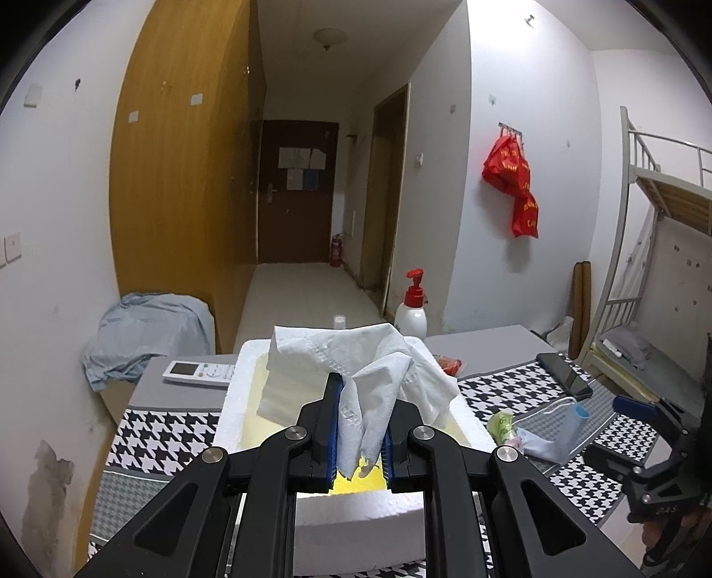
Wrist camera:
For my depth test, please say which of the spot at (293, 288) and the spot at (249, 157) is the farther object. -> The spot at (293, 288).
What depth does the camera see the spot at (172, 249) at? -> 3.6 feet.
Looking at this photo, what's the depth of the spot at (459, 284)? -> 4.9 feet.
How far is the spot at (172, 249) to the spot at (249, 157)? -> 5.7 feet.
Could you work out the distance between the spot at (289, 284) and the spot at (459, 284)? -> 6.7 feet.
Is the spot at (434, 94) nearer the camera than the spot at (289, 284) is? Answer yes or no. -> Yes.
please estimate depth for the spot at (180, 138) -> 2.9 feet.
